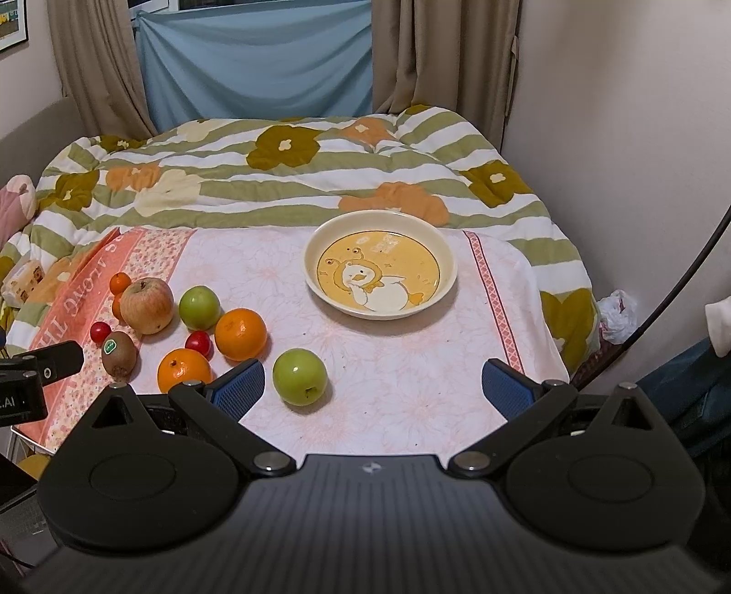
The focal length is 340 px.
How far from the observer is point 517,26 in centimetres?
107.1

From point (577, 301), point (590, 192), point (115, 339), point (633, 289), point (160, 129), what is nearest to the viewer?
point (115, 339)

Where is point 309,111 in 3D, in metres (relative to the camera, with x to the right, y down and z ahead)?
(-0.291, -0.823, 1.499)

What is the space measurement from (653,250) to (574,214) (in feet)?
1.247

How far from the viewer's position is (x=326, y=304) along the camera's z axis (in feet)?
1.363

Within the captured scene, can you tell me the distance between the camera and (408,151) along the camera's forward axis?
100.1 centimetres

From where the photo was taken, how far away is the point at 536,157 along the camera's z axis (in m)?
1.201

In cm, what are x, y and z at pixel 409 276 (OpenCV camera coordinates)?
(5.1, -0.6, 44.7)

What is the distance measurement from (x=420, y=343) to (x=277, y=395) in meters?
0.168

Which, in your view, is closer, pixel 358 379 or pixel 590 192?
pixel 358 379

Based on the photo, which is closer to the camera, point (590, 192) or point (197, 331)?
point (197, 331)

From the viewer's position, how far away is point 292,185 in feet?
3.046

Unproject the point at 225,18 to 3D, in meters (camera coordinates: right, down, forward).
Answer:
(-0.659, -1.193, 1.102)

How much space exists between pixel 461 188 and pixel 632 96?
600 mm

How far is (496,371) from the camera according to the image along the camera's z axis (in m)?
0.120

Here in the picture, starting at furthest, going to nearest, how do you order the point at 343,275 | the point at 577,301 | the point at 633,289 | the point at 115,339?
the point at 633,289, the point at 577,301, the point at 343,275, the point at 115,339

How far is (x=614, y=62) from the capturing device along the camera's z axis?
0.633 meters

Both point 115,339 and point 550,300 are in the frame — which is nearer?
point 115,339

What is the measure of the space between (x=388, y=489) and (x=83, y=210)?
4.156ft

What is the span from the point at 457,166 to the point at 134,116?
1483 mm

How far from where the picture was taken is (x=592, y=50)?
70.5cm

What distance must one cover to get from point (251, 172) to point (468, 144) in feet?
2.407

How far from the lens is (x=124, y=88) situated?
3.553 ft
